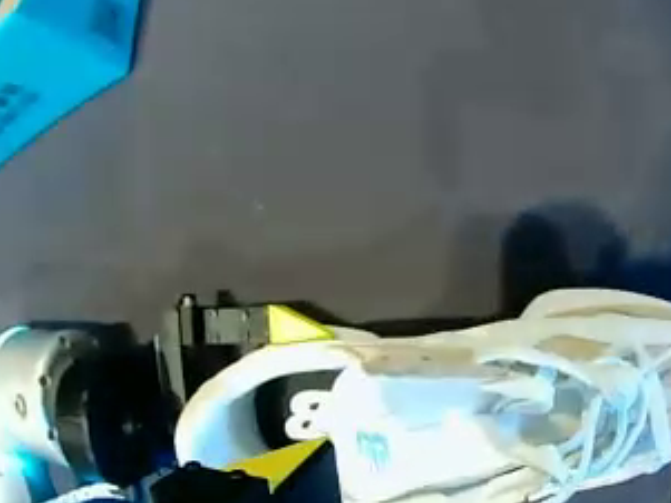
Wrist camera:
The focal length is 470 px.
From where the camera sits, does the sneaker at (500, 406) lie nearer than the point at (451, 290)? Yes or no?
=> yes
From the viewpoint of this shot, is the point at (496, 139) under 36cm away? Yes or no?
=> yes
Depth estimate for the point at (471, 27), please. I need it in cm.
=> Roughly 26.8cm from the viewpoint.
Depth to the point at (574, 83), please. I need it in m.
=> 0.244m, roughly.
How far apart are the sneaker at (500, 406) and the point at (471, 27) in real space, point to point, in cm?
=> Straight line: 22.9cm.
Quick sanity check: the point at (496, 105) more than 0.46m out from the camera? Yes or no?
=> no
